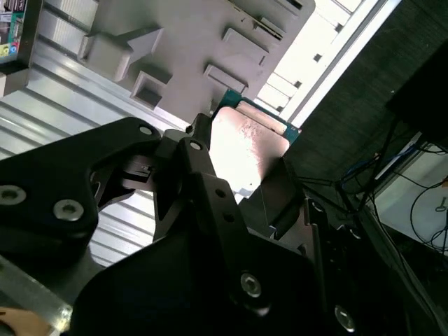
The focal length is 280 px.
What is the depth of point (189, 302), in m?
0.063
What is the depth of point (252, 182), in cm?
16.2
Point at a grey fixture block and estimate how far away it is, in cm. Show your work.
Pixel: (240, 43)
Endpoints: (225, 34), (264, 58)
Apparent size = sqrt((264 - 225)^2 + (58 - 34)^2) = 46 px
Physical size ≈ 5.3 cm
Distance = focal length * physical size / apparent size = 280 * 5.3 / 46 = 32.3 cm
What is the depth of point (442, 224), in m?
1.377
